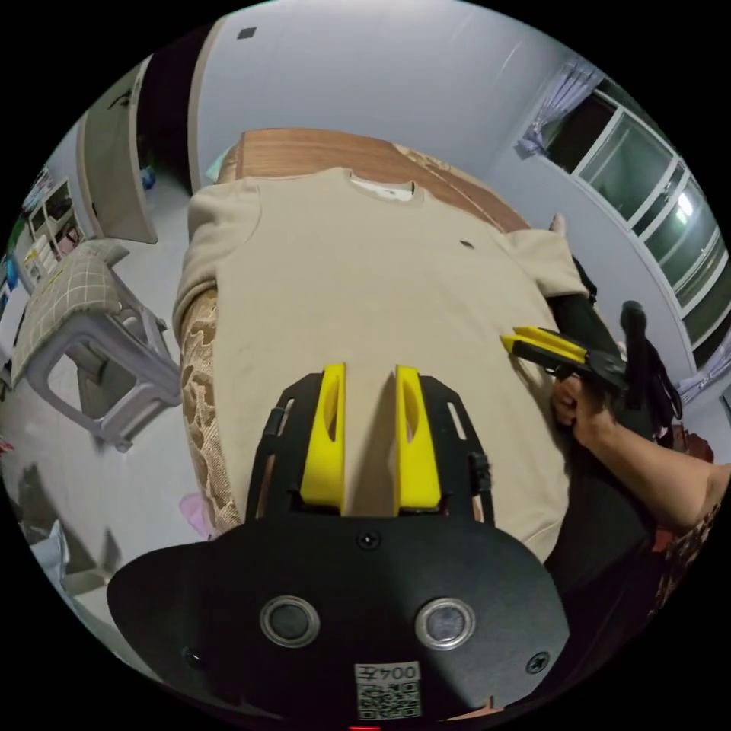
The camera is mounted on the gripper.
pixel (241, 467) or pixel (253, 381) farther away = pixel (253, 381)
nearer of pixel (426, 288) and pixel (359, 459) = pixel (359, 459)
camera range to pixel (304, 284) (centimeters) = 22.1
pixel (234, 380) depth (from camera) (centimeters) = 15.4
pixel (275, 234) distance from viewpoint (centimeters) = 23.9
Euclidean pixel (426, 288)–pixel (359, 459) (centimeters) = 24.1
